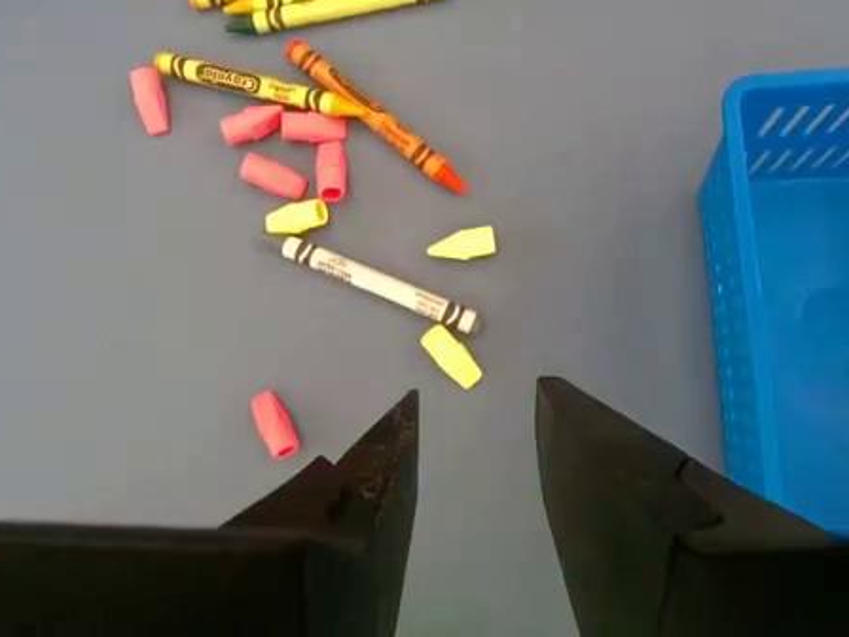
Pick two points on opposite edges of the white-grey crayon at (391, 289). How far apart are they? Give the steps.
Real size ≈ 8.0 cm
Edges: (281, 242), (476, 326)
Apparent size = √((476 − 281)² + (326 − 242)²) = 212 px
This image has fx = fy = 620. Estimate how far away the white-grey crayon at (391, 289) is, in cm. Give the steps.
Distance = focal length × real size / apparent size = 620 × 8.0 / 212 = 23.4 cm
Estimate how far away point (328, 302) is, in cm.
23.4
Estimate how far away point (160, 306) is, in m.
0.241
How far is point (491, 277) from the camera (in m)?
0.230
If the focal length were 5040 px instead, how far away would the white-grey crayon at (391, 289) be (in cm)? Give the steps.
Distance = focal length × real size / apparent size = 5040 × 8.0 / 212 = 190.2 cm
